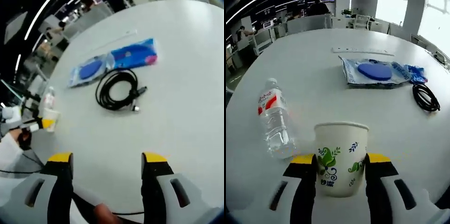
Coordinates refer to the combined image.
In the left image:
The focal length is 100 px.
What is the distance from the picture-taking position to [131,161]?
0.17m

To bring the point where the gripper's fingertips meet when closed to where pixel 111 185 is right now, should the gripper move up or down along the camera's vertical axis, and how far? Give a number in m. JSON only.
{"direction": "down", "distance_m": 0.103}

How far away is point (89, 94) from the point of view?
11.61 inches

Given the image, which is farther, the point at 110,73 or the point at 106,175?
the point at 110,73

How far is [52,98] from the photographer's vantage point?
43.0 centimetres

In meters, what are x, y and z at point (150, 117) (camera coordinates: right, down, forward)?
(0.073, 0.010, 0.177)

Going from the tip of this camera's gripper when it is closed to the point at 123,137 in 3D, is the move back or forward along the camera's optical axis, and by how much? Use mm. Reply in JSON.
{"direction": "forward", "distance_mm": 62}

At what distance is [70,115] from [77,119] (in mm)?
45

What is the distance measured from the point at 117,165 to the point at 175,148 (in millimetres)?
113

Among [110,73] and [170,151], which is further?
[110,73]

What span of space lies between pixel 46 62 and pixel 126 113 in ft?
15.11

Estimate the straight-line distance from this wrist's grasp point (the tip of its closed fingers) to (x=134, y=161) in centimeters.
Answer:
6.6

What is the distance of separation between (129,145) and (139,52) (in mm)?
232

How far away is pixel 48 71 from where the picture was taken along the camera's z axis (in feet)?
11.32

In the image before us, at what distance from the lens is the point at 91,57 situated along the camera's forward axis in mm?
384

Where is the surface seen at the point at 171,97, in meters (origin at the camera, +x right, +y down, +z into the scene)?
(0.116, -0.026, 0.164)

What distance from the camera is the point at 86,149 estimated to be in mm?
230

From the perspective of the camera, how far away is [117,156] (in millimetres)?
185

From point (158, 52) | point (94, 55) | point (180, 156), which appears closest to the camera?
point (180, 156)

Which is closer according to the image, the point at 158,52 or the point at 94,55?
the point at 158,52

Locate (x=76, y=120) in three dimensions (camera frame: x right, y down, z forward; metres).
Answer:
(-0.107, 0.025, 0.288)

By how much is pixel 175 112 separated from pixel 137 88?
91 mm

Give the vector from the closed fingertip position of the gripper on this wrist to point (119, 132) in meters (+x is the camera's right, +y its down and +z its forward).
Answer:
(0.013, -0.009, 0.071)

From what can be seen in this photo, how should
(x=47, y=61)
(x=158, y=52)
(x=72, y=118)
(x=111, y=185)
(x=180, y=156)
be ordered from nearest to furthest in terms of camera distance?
(x=180, y=156), (x=111, y=185), (x=158, y=52), (x=72, y=118), (x=47, y=61)

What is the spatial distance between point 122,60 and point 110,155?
24.7cm

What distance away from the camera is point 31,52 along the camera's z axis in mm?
2528

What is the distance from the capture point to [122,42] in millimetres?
307
